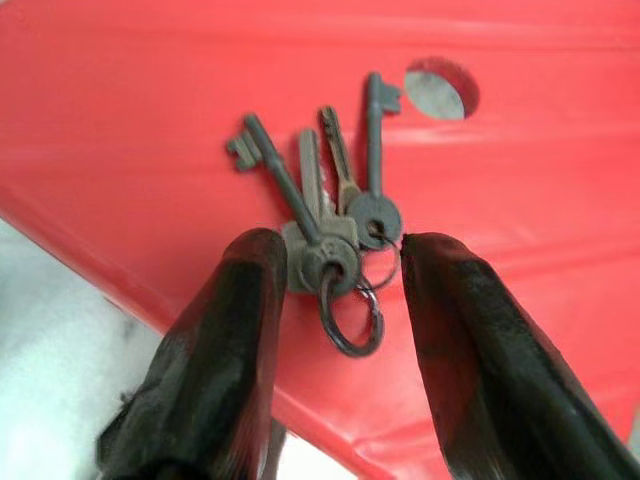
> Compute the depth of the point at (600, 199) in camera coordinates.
15.5 centimeters
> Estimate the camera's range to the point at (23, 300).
51.3 centimeters
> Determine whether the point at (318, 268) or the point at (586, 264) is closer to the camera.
The point at (318, 268)
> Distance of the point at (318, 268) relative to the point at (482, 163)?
7.6 centimeters
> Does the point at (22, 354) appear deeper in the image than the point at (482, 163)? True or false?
True
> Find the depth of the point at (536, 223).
14.5 centimeters
